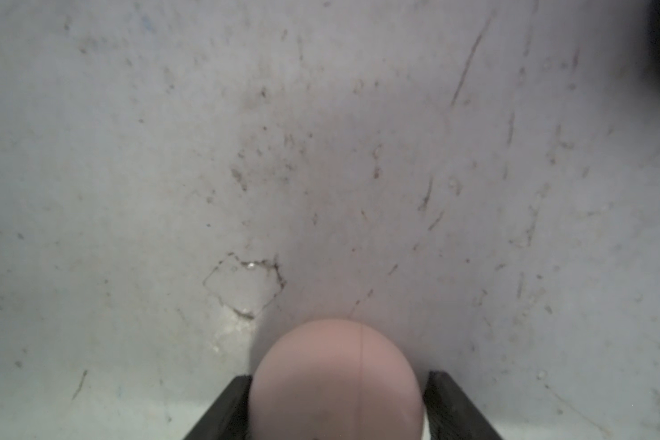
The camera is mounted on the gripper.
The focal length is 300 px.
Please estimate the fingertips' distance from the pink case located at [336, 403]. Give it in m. 0.021 metres
